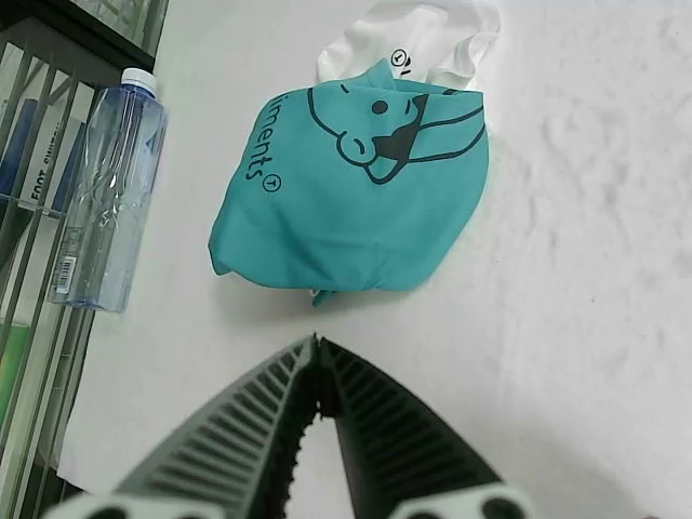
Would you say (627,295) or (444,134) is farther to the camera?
(444,134)

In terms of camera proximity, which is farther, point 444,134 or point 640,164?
point 444,134

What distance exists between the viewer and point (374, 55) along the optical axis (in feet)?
1.171

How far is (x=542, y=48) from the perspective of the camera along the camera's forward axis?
0.299 metres

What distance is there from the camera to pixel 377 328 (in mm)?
313

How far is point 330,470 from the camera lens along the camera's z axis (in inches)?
12.04

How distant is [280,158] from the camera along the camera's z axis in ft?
0.999

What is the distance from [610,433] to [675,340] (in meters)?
0.053

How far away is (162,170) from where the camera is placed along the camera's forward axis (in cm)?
48.4

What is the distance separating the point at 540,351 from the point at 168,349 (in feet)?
0.980

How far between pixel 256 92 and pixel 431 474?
1.334 feet

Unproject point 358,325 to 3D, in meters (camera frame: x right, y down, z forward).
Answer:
(0.007, 0.043, 0.320)

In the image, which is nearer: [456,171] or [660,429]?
[660,429]

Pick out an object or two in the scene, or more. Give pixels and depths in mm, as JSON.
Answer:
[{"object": "crumpled teal shirt", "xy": [351, 189], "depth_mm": 295}]

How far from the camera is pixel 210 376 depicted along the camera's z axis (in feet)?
1.248

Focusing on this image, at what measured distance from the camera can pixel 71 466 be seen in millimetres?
443

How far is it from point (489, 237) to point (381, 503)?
22.7 centimetres

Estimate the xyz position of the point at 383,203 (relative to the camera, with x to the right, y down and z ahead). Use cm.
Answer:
(2.2, -3.4, 29.3)
